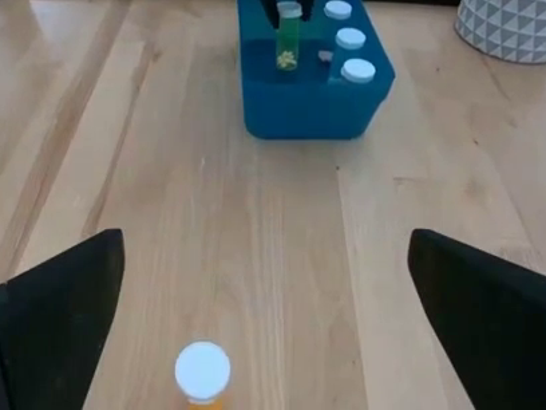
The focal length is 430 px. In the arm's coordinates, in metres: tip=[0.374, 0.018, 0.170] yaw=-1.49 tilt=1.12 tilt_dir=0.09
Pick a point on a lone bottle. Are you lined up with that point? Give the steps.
Lone bottle: at (201, 371)
Going straight down, the gripper lands: below the image
Error right in the image ~ -0.021 m
Error up in the image ~ 0.010 m
Image right, in the arm's axes = (cos(yaw), sin(yaw)) = (cos(-1.49), sin(-1.49)) = (0.081, -0.997)
Image up, in the arm's axes = (-sin(yaw), cos(yaw)) = (0.997, 0.081)
Move = error right * image right + error up * image up = -0.021 * (0.081, -0.997) + 0.010 * (0.997, 0.081) = (0.008, 0.022) m
Goal = tip + move = (0.374, 0.018) + (0.008, 0.022) = (0.382, 0.040) m
Distance to move = sqrt(0.008**2 + 0.022**2) = 0.023 m
Lined up (within 0.02 m)? 0.023 >= 0.02, so no
